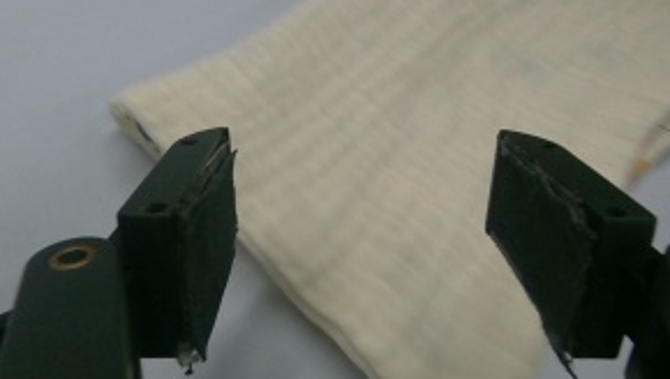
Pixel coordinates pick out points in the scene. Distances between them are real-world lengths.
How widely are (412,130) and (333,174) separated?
0.131 feet

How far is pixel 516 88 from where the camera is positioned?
213 millimetres

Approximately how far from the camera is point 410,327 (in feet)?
0.46

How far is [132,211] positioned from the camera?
7.5 cm

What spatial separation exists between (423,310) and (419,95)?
9.1 centimetres

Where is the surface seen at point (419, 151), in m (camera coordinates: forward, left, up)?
(0.180, -0.030, 0.014)

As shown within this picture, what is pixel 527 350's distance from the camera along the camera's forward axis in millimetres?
142

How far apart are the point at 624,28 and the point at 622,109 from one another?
7.3cm

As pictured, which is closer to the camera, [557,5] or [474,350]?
[474,350]

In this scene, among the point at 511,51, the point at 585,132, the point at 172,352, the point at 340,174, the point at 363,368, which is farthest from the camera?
the point at 511,51

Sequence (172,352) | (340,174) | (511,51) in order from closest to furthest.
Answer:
1. (172,352)
2. (340,174)
3. (511,51)

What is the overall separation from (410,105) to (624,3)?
0.17 metres

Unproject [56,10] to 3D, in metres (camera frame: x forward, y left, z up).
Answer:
(0.192, 0.109, 0.070)

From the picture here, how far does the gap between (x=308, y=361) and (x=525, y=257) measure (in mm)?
66

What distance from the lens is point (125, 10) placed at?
199 millimetres

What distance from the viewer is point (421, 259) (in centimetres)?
15.2

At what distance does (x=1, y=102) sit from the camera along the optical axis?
0.525ft

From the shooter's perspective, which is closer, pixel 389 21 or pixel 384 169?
pixel 384 169

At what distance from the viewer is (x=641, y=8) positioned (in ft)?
0.91

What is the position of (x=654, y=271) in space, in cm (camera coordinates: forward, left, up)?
(7.2, -4.6, -1.2)

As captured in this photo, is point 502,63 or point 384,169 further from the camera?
point 502,63

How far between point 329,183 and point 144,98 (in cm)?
6.9

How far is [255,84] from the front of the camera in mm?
182
